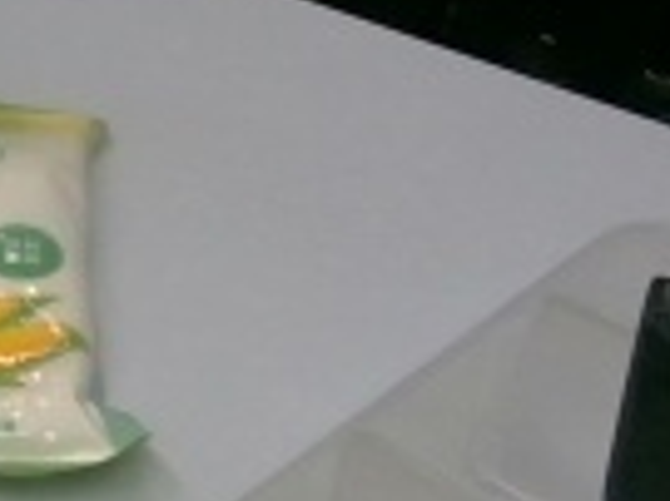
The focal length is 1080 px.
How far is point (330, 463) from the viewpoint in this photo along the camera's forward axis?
0.228 m

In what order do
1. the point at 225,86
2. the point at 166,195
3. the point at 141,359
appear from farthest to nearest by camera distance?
the point at 225,86 > the point at 166,195 > the point at 141,359

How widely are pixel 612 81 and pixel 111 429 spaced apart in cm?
232.2

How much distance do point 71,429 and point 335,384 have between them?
92 mm

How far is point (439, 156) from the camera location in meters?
0.483

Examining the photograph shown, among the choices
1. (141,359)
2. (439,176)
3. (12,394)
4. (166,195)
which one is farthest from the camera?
(439,176)

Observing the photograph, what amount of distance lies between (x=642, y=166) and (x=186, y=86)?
0.199 metres

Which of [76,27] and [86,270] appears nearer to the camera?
[86,270]

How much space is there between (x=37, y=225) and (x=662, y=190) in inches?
10.69

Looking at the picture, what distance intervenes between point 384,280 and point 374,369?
5.3cm

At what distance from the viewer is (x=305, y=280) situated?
0.382m

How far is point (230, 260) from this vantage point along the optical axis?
0.385 metres

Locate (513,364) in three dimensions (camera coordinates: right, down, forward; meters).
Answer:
(0.043, 0.029, 0.294)

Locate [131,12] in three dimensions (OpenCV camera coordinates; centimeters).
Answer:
(-11.0, -13.0, 58.1)

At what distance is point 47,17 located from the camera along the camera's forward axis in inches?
21.89

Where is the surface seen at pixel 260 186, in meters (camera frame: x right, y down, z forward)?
(-0.031, -0.026, 0.436)

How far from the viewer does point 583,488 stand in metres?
0.299

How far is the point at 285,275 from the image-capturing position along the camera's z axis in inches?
15.05

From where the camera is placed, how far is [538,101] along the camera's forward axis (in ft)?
1.798

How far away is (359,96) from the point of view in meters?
0.527

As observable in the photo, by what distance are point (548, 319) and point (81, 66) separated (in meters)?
0.299

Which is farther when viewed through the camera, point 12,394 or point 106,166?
point 106,166

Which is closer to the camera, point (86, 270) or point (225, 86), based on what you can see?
point (86, 270)
